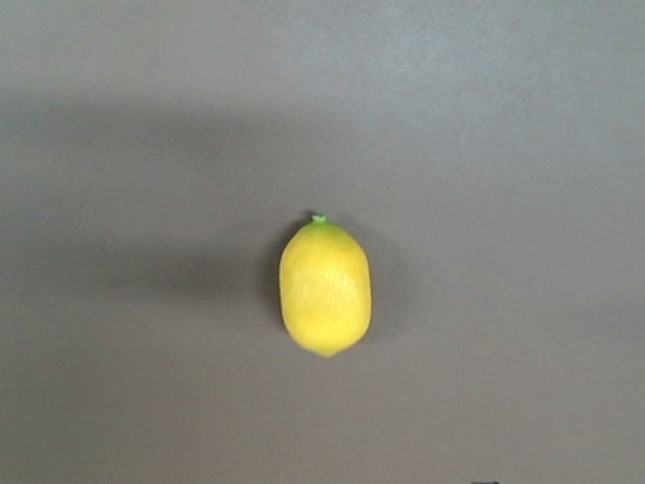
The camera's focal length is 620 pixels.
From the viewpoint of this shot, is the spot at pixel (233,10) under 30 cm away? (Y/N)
N
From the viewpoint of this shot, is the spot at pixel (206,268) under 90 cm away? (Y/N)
Y
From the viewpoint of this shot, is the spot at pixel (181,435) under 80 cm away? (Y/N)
Y
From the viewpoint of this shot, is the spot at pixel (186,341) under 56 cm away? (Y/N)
Y
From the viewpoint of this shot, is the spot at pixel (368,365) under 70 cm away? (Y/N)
Y
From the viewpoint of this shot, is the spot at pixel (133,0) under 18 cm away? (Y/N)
N
